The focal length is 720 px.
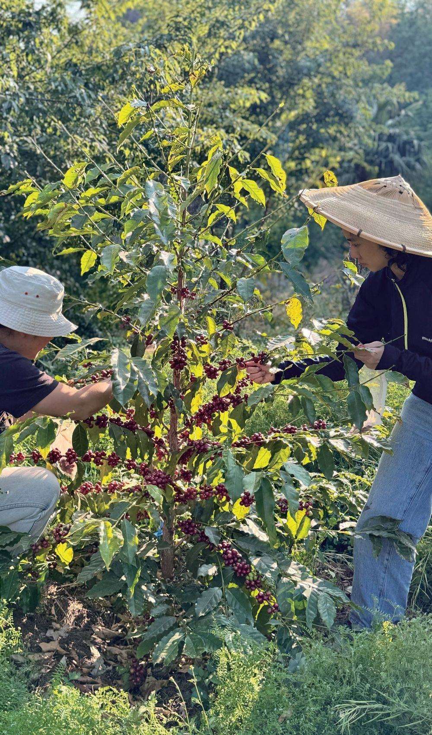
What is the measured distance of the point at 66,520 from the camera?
2.80m

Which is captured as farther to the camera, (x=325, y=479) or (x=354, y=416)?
(x=325, y=479)

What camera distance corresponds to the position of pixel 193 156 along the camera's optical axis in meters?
7.14

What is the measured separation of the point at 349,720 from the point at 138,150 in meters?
4.75

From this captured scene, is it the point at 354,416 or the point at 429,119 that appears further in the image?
the point at 429,119

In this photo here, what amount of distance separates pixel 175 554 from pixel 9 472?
30.0 inches

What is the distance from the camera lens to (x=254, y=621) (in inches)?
96.3

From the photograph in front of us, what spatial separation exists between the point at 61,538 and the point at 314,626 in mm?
1007

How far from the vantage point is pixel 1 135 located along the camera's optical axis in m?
5.75

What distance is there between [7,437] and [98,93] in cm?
524

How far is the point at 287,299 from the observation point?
2385 mm

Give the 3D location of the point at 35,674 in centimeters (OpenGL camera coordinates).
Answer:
(-61, -104, -244)

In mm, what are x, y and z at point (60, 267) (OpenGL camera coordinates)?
(-1570, 1011, -7270)

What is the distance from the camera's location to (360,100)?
12352 mm

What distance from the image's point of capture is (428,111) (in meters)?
20.1

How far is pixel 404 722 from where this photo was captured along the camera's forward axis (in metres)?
1.95

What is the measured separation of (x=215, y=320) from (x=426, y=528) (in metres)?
1.18

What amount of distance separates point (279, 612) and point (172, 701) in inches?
18.5

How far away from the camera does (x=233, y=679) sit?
2062 mm

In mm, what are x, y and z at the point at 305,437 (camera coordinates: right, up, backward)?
(287, -226, -2314)

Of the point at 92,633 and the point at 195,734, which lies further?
the point at 92,633

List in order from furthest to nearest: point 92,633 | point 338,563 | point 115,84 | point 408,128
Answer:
point 408,128 > point 115,84 > point 338,563 > point 92,633

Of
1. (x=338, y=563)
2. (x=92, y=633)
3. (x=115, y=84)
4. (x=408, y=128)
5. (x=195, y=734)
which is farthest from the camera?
(x=408, y=128)
